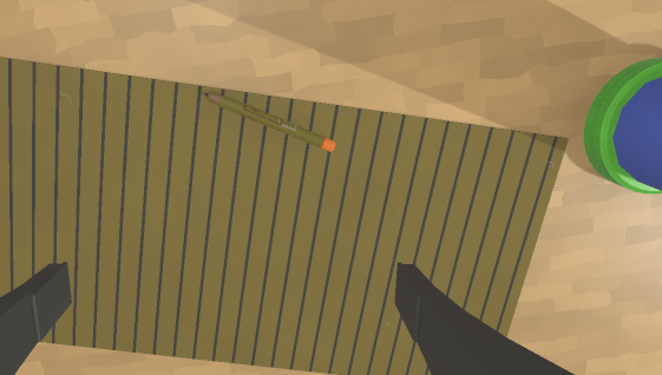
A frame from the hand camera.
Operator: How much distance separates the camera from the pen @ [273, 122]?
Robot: 14.3 inches, roughly.
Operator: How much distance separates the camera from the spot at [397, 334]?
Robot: 16.8 inches, roughly.
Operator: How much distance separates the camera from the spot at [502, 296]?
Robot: 16.8 inches, roughly.
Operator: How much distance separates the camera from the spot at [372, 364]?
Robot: 17.0 inches, roughly.
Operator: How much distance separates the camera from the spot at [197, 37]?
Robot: 13.9 inches, roughly.
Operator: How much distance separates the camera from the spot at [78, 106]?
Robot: 13.9 inches, roughly.
